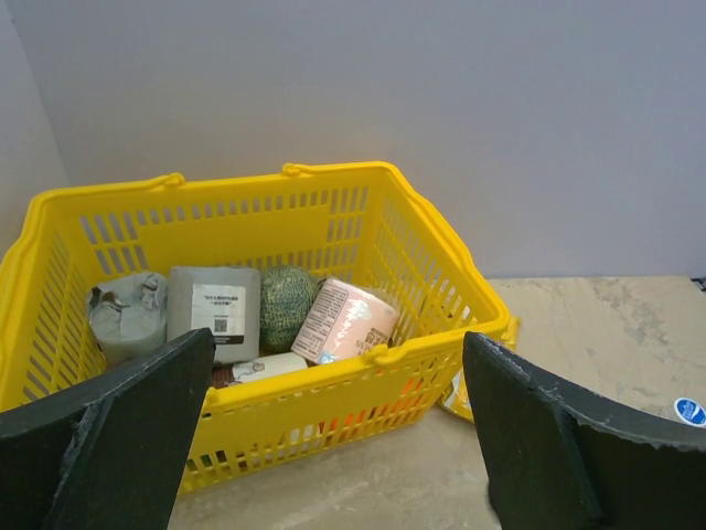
Query: Out of the point at (556, 23) and the point at (21, 392), which is closer in?
Result: point at (21, 392)
Query: How much farther away does the point at (678, 359) sit than the point at (216, 19) in inches? Digits only.
Result: 10
Query: Which of the point at (311, 498) or the point at (618, 289) is the shorter distance from the camera?
Result: point at (311, 498)
Query: Looking at this photo, what's the depth of the point at (451, 126) in inches? Digits only.
Result: 24
